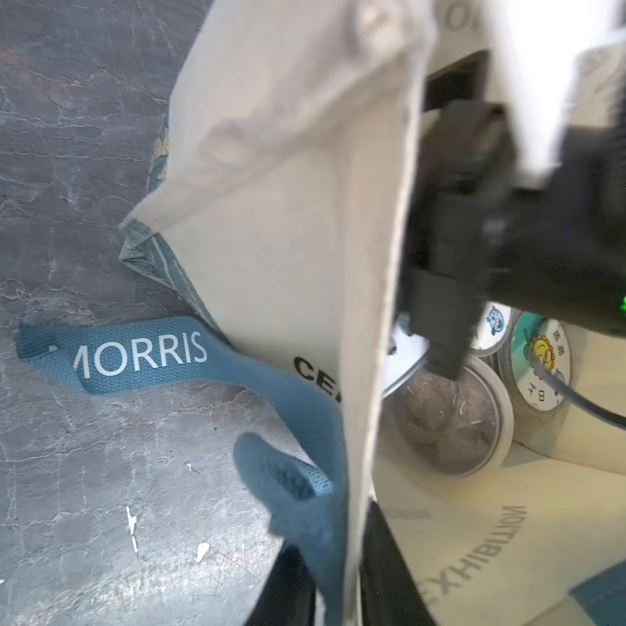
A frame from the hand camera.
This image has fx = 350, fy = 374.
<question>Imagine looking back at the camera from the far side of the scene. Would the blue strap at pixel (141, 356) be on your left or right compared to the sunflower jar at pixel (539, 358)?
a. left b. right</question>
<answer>b</answer>
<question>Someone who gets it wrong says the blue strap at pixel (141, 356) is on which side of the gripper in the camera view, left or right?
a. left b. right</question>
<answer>b</answer>
